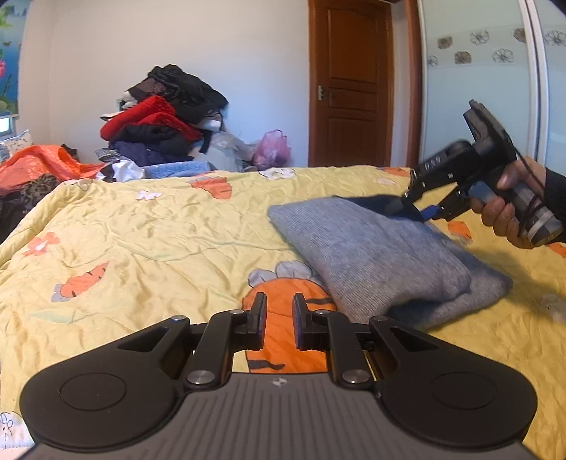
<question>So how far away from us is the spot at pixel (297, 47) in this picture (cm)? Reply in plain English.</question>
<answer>The spot at pixel (297, 47) has a depth from the camera of 199 centimetres.</answer>
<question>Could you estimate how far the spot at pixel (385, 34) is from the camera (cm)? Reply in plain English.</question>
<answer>The distance from the camera to the spot at pixel (385, 34) comes out to 198 centimetres.</answer>
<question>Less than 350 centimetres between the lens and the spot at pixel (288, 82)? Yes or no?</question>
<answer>Yes.</answer>
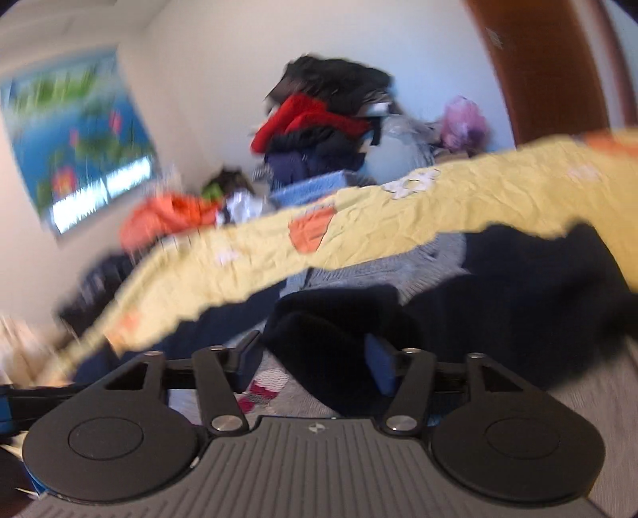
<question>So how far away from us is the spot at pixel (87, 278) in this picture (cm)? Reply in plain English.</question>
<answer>The spot at pixel (87, 278) has a depth from the camera of 87 centimetres.</answer>
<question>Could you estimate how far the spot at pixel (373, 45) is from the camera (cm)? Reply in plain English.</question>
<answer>The distance from the camera to the spot at pixel (373, 45) comes out to 166 centimetres.</answer>
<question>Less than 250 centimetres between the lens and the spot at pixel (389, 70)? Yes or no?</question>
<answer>Yes.</answer>
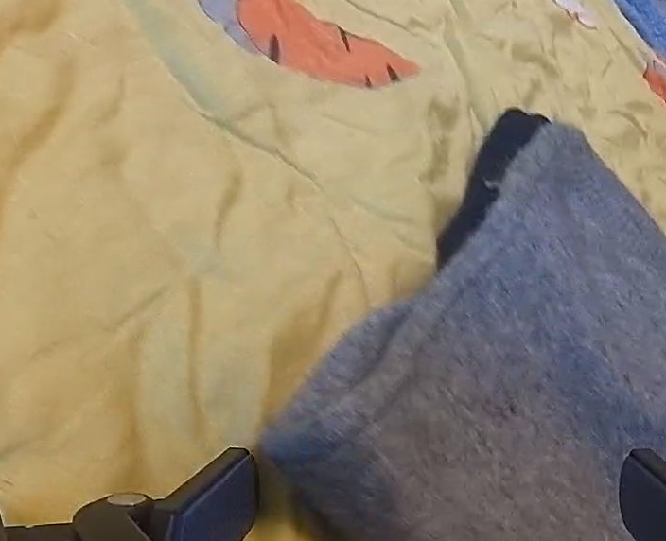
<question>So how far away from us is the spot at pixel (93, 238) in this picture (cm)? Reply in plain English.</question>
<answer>The spot at pixel (93, 238) has a depth from the camera of 16 centimetres.</answer>
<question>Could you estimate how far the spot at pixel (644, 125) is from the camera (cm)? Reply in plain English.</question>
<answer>The distance from the camera to the spot at pixel (644, 125) comes out to 46 centimetres.</answer>
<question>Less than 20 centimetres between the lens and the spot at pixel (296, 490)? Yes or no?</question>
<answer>Yes.</answer>
